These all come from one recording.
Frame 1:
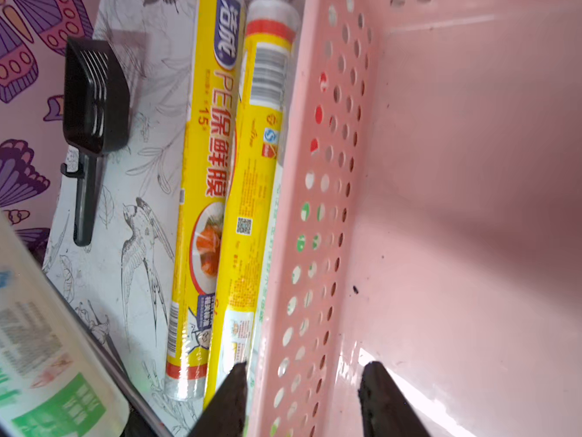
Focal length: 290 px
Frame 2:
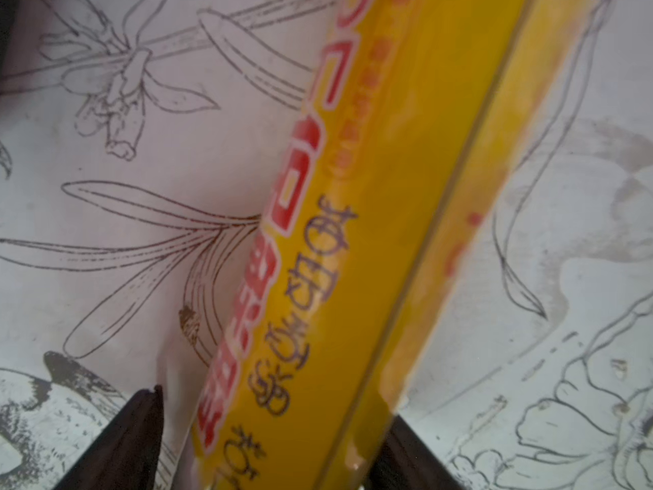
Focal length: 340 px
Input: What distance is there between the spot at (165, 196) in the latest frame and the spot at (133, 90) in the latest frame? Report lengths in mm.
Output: 25
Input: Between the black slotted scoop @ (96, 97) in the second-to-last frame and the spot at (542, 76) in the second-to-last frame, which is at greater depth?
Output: black slotted scoop @ (96, 97) in the second-to-last frame
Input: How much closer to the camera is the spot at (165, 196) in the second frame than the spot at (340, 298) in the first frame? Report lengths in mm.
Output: 114
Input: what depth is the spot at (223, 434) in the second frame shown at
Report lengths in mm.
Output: 67
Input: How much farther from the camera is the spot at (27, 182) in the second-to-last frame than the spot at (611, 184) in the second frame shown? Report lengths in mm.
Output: 358
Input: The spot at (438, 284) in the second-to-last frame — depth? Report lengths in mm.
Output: 169
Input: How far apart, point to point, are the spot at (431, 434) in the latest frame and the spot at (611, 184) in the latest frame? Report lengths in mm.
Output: 84
